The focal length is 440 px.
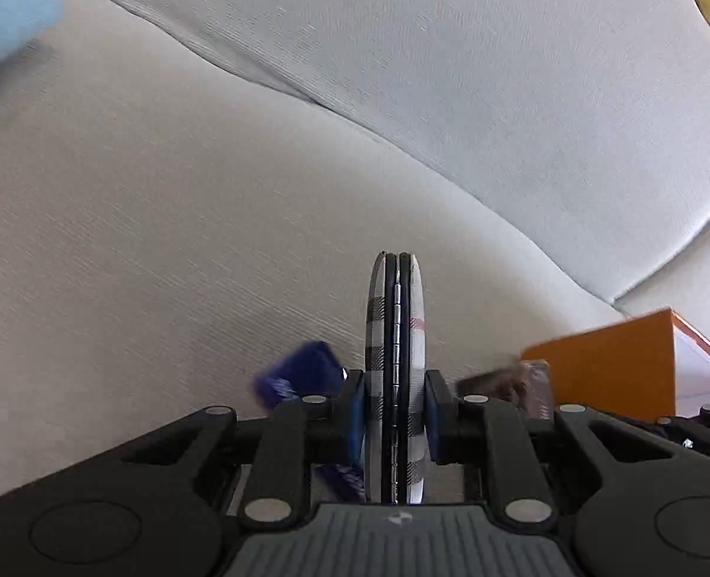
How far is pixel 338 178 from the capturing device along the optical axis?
27.4 centimetres

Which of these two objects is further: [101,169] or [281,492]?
[101,169]

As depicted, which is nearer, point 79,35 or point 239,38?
point 79,35

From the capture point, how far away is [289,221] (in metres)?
0.245

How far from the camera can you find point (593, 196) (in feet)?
1.197

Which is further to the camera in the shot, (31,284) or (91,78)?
(91,78)

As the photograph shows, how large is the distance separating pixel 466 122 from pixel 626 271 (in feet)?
0.835

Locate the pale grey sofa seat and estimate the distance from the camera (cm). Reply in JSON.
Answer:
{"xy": [129, 235], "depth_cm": 19.5}

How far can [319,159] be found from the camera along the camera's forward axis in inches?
10.74

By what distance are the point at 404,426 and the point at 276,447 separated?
5.2 cm

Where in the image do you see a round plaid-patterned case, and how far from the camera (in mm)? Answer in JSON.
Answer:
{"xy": [395, 342], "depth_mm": 131}

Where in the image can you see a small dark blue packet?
(302, 372)

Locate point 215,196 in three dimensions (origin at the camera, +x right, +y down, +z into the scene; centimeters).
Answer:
(-7.4, -4.8, 22.6)

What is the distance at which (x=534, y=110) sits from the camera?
31.5 cm

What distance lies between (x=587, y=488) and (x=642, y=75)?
0.364m

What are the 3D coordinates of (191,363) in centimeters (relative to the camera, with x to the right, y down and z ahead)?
(-7.4, 3.3, 19.1)

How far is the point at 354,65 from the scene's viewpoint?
0.981 feet

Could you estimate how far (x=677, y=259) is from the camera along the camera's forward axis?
16.64 inches

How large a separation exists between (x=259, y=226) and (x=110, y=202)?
0.264 feet

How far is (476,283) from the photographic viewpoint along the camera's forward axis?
0.997ft
